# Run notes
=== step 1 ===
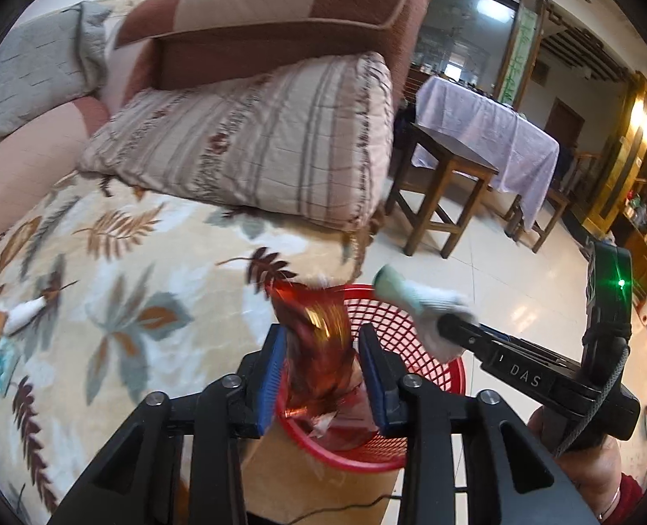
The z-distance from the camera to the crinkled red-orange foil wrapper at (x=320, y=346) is 110 millimetres.
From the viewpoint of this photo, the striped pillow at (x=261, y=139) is 373 millimetres away.
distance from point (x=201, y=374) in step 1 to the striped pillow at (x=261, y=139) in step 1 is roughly 342 millimetres
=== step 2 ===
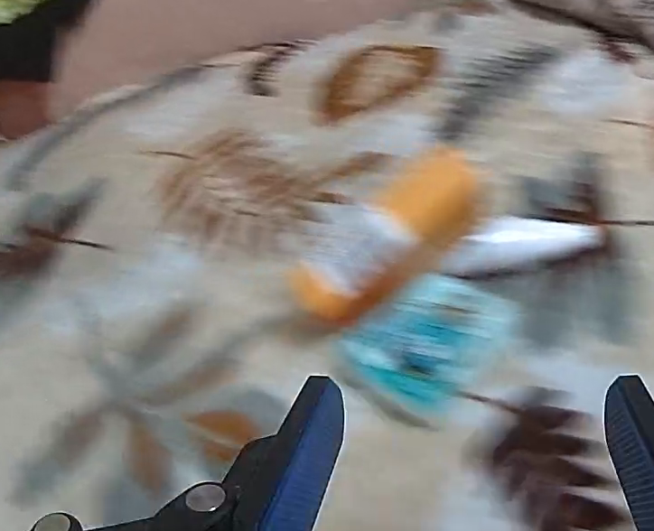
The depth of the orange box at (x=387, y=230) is 257 millimetres.
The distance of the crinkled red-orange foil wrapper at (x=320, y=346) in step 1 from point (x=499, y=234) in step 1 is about 1824 millimetres.
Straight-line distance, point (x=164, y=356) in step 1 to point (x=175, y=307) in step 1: 60 millimetres.
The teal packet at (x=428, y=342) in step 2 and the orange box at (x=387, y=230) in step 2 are 57 millimetres apart.
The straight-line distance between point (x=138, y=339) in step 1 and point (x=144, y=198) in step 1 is 297 millimetres.
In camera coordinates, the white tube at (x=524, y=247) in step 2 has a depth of 302 millimetres.
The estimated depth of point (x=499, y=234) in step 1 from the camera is 1468 millimetres.
